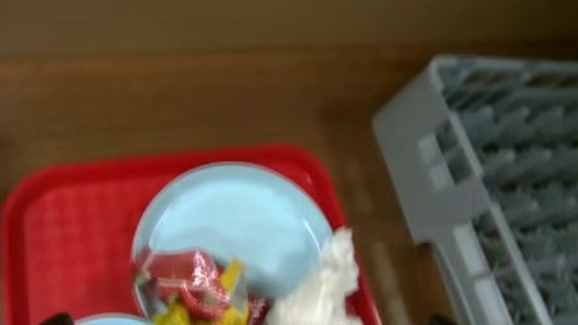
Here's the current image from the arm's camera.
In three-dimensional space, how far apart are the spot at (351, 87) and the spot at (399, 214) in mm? 170 mm
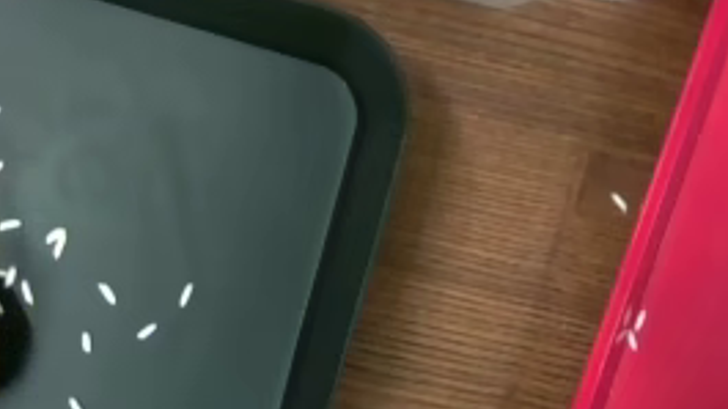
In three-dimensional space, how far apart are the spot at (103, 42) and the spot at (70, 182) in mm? 40 mm
